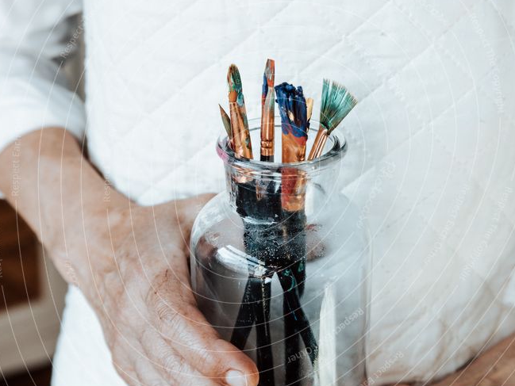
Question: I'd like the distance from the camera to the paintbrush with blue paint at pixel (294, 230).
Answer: 47.9 cm

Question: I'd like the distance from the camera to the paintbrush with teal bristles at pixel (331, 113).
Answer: 49.6 cm

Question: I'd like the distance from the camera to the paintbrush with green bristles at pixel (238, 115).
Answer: 47.8 cm

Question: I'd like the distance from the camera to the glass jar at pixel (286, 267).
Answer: 47.8 cm

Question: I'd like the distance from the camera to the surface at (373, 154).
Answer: 56.3 cm

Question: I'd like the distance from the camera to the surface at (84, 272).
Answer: 59.4 cm

